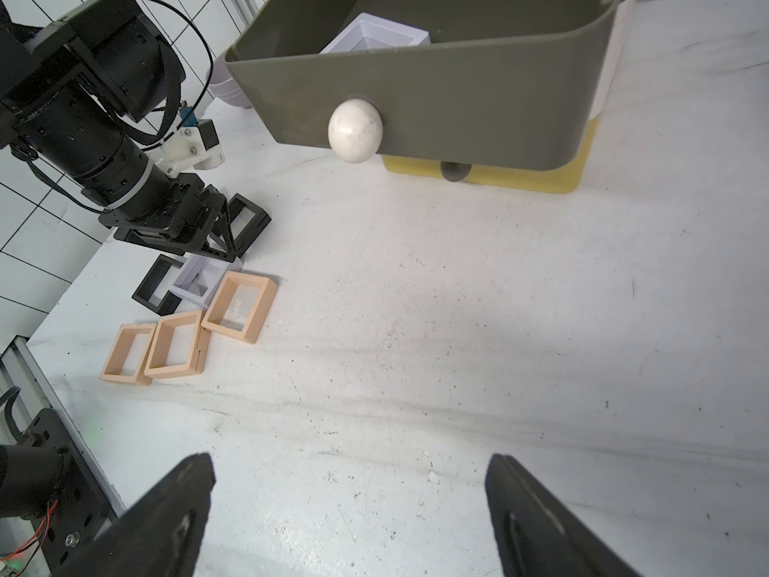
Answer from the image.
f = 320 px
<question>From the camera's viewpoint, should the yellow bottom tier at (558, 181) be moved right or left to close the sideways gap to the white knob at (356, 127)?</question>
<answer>left</answer>
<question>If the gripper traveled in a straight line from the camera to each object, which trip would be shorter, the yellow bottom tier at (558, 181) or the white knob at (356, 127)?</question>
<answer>the white knob</answer>
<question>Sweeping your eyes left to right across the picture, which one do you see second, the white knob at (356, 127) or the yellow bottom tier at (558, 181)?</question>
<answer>the yellow bottom tier</answer>
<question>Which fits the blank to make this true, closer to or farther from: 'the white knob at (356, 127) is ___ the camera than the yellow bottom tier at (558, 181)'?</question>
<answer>closer to</answer>
